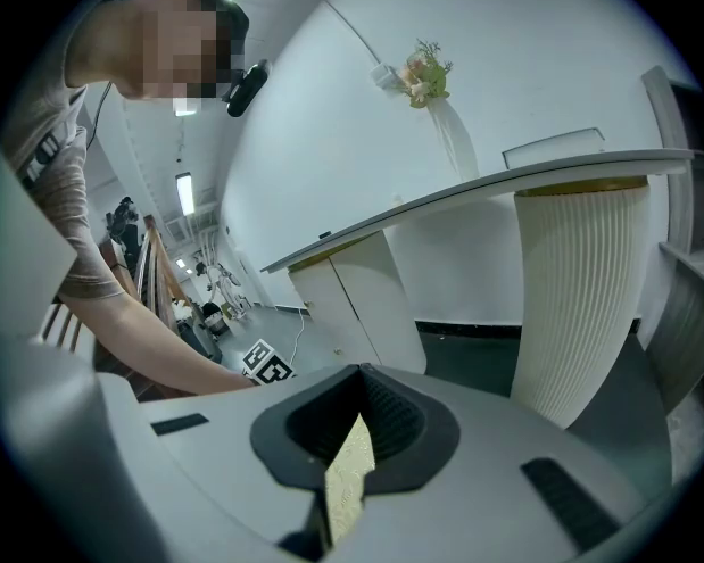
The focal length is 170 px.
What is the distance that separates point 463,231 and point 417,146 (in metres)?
0.407

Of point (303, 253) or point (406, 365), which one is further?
point (406, 365)

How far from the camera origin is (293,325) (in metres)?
2.048

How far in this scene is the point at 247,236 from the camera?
91.34 inches

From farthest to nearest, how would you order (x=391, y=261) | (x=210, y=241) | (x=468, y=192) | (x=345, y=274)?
(x=210, y=241) → (x=391, y=261) → (x=345, y=274) → (x=468, y=192)

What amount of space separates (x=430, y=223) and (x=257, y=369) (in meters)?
0.800

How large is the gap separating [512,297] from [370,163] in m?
0.922

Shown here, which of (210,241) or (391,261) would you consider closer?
(391,261)

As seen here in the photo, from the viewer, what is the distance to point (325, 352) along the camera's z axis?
4.346 feet

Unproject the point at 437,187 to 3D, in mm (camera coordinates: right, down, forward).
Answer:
(351, -394, 617)

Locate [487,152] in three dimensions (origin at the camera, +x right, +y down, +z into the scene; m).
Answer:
(0.479, -0.465, 0.429)

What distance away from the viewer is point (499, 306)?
65.6cm

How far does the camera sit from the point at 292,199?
1252 mm

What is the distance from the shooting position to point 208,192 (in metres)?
2.498

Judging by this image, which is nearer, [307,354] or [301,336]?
[307,354]

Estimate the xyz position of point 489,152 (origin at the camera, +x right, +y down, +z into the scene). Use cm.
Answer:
(48.5, -46.3, 42.4)

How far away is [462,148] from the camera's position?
0.906 feet

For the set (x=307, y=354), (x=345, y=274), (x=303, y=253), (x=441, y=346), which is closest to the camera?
(x=303, y=253)

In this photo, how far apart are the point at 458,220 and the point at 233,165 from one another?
8.150 ft

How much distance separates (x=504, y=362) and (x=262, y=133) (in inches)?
88.43

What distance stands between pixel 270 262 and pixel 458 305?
2150mm

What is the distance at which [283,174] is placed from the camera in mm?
1183

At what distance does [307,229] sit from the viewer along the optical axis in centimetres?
131.0
